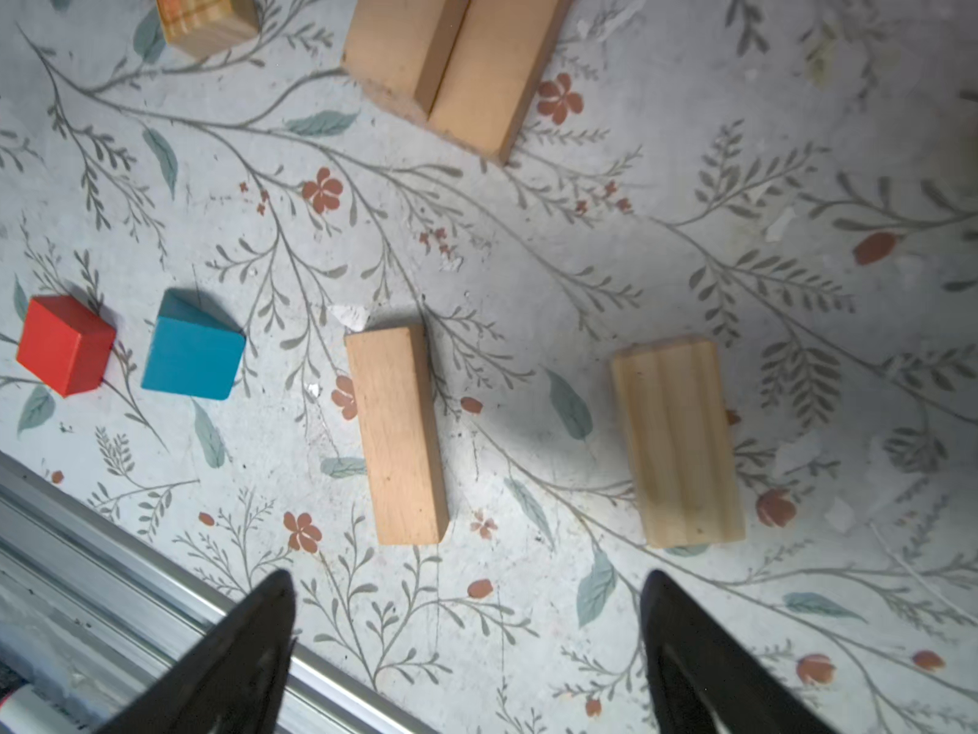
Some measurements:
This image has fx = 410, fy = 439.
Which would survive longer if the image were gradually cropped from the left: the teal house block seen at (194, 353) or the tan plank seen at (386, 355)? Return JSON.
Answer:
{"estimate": "the tan plank"}
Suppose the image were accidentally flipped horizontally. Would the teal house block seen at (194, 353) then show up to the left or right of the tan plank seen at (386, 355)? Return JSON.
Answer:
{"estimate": "right"}
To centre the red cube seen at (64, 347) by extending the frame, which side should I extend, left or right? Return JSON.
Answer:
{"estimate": "left"}
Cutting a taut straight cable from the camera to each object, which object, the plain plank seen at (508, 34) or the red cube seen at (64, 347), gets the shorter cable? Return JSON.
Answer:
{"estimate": "the plain plank"}
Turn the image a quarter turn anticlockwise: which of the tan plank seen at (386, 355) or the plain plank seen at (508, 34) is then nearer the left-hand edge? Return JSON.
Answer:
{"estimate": "the plain plank"}
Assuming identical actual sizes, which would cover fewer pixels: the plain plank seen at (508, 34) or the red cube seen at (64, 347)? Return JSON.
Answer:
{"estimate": "the red cube"}
